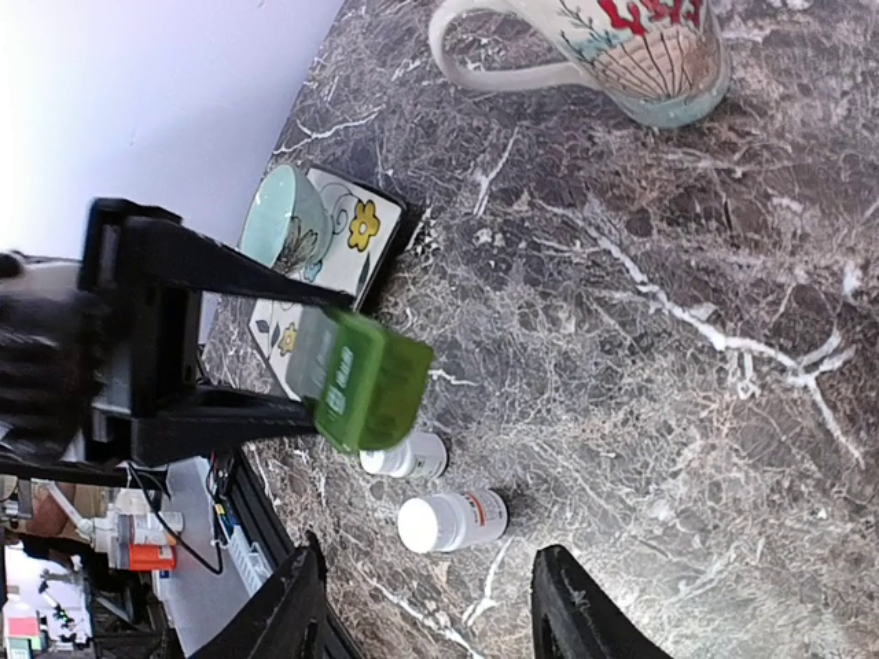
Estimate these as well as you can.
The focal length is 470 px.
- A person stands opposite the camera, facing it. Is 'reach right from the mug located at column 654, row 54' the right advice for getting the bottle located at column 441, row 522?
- yes
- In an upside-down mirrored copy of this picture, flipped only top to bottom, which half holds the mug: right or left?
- right
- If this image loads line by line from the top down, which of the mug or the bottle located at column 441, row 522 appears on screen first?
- the mug
